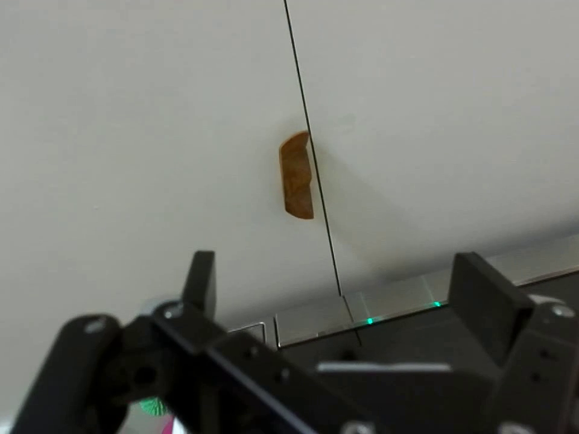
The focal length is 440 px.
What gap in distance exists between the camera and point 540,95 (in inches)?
14.57

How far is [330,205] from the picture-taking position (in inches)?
15.55

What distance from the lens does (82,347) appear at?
0.313 feet

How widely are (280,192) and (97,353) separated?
29.5 cm

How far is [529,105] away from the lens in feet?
1.225

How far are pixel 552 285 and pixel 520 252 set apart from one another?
0.047m

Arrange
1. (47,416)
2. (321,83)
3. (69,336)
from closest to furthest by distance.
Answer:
(47,416)
(69,336)
(321,83)

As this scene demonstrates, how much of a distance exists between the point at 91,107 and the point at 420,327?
0.307 m

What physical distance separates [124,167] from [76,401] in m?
0.304

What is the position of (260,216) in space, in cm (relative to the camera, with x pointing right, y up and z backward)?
(-2.6, 0.1, -39.1)

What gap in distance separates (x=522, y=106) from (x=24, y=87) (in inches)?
15.41

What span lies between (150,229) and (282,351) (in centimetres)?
15.6

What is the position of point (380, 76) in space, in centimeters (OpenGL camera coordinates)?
(6.9, 10.8, -35.0)

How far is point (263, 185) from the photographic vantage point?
0.379 metres

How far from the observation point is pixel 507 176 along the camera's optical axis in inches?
15.75

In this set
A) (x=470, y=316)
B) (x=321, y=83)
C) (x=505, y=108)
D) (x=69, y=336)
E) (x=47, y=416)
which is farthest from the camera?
(x=505, y=108)

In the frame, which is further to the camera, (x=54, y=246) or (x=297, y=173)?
(x=54, y=246)

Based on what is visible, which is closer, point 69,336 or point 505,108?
point 69,336

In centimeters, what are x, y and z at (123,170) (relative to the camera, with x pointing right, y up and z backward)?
(-13.9, 3.9, -35.9)

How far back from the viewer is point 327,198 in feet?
1.285

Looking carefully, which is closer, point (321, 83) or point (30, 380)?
point (321, 83)

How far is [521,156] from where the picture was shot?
0.393 metres

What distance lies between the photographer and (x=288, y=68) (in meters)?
0.339
